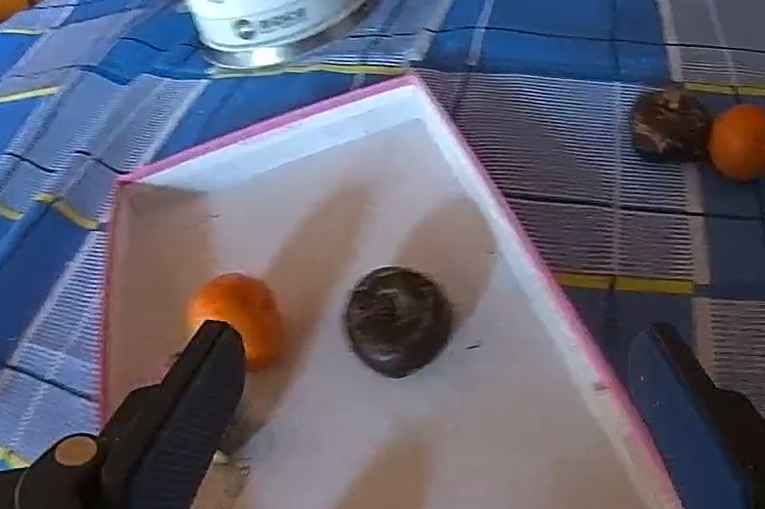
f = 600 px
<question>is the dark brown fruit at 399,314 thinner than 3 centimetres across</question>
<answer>no</answer>
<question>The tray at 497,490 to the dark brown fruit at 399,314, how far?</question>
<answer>about 7.7 centimetres</answer>
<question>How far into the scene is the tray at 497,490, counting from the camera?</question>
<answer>about 19.0 centimetres</answer>
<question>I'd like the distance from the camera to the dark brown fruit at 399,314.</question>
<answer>about 22.5 centimetres</answer>
